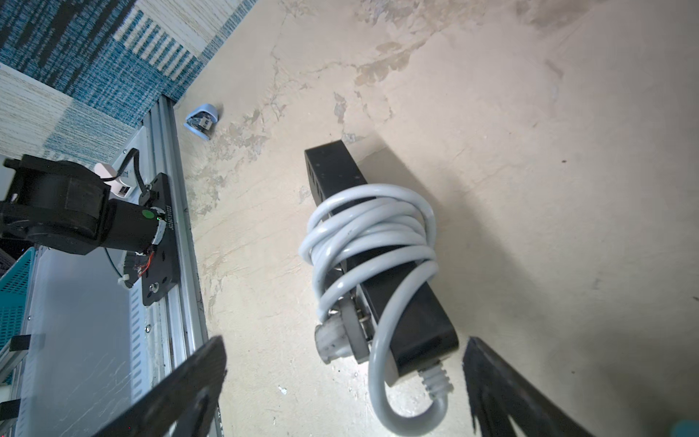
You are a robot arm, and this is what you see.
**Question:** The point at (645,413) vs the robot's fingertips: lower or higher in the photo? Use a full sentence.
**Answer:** The point at (645,413) is lower in the photo.

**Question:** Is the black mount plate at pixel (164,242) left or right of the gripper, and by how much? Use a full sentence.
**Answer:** Compared with the fingertips, the black mount plate at pixel (164,242) sits off to the side by 26.3 cm left.

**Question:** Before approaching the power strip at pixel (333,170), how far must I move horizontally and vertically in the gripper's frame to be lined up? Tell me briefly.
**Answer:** Move the gripper 1.0 cm left and 3.7 cm up.

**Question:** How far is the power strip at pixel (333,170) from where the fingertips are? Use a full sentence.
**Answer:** The power strip at pixel (333,170) is located 11.5 cm from the end effector's fingertips.

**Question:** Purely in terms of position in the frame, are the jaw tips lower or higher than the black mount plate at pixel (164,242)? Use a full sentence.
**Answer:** The jaw tips are lower in the frame.

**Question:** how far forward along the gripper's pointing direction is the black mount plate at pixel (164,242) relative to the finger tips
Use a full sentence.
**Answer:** Looking down the gripper's axis, the fingertips are behind the black mount plate at pixel (164,242) by 23.6 cm.

